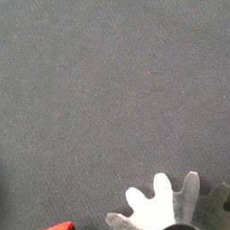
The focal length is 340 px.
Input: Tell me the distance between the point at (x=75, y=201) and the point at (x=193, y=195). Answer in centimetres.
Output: Best guess: 4.1cm.
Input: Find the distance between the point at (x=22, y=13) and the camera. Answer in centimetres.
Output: 12.7cm.
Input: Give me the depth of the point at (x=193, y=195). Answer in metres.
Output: Around 0.090m.
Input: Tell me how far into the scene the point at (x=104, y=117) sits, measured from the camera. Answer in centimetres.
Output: 11.5cm.
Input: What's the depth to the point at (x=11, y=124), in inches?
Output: It's 4.8in away.
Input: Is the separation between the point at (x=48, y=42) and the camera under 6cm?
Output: No.
